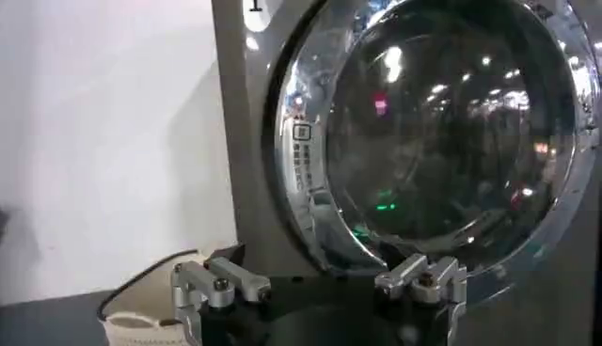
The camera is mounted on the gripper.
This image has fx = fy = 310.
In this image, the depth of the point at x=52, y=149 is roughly 1.23 meters.
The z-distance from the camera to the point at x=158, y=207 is 1.30 meters.
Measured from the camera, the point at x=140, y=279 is 0.84 meters away.
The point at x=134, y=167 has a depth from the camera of 1.27 meters.
